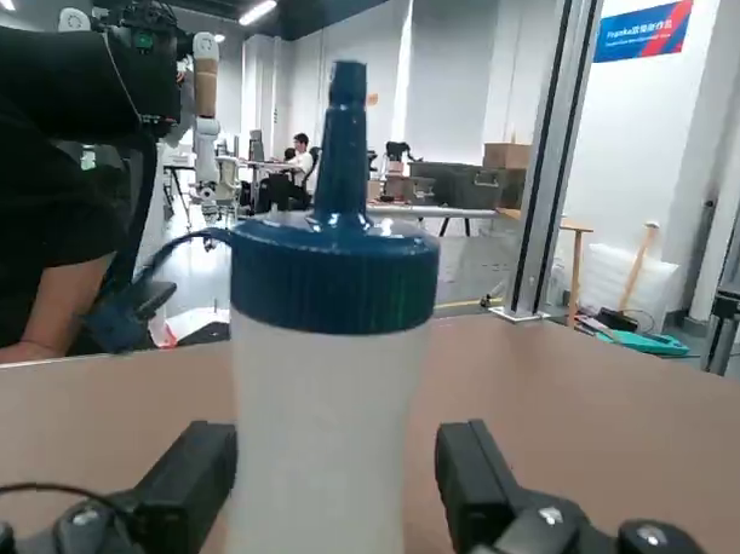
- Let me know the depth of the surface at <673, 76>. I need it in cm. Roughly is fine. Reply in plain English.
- Measured from the camera, the surface at <673, 76> is 295 centimeters away.
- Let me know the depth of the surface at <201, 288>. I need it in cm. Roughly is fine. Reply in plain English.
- Measured from the camera, the surface at <201, 288> is 310 centimeters away.
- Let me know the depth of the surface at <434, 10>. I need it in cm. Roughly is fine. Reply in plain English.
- Measured from the camera, the surface at <434, 10> is 524 centimeters away.
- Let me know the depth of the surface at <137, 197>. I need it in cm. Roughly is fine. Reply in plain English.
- Measured from the camera, the surface at <137, 197> is 98 centimeters away.
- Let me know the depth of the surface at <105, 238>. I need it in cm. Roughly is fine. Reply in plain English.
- Measured from the camera, the surface at <105, 238> is 82 centimeters away.
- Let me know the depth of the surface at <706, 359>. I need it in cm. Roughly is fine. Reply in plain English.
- Measured from the camera, the surface at <706, 359> is 101 centimeters away.
